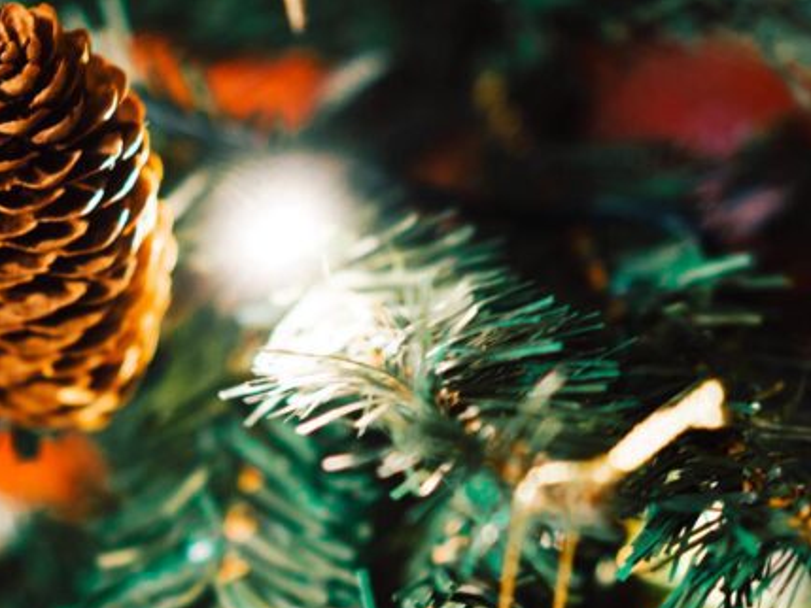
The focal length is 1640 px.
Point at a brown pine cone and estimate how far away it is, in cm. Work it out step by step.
Location: (38, 223)
Edges: (14, 6), (57, 423)
Size in the image = sqrt((57 - 14)^2 + (423 - 6)^2) = 419 px
Physical size ≈ 6.6 cm
Distance = focal length * physical size / size in the image = 1640 * 6.6 / 419 = 25.8 cm
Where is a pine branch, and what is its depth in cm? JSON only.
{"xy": [562, 401], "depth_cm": 24.5}
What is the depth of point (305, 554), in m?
0.277
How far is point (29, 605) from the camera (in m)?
0.370
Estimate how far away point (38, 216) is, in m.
0.254
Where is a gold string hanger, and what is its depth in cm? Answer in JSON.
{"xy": [568, 499], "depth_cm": 21.9}
